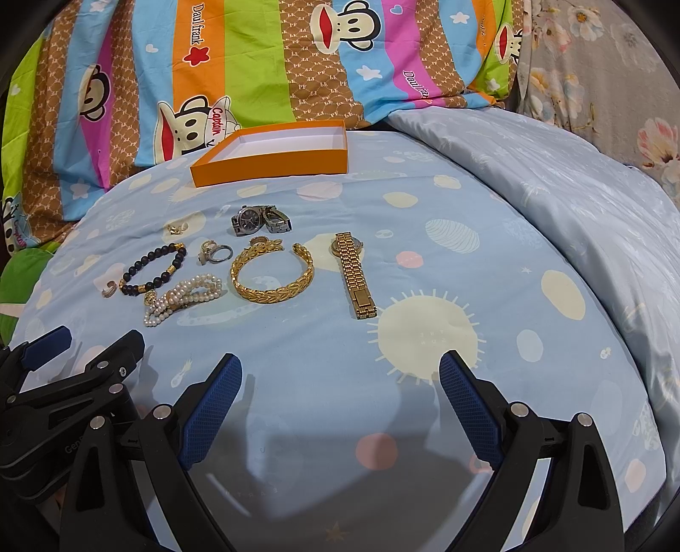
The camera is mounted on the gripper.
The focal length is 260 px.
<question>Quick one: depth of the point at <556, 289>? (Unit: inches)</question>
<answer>6.6 in</answer>
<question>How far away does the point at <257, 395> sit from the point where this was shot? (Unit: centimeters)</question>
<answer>12.3 cm</answer>
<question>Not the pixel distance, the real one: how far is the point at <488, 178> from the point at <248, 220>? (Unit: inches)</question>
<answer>11.4 in</answer>
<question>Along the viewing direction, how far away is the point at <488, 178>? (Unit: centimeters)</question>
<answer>28.2 cm</answer>
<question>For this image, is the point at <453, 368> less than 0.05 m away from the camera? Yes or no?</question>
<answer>No</answer>
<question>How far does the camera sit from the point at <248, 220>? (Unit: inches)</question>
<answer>8.6 in</answer>
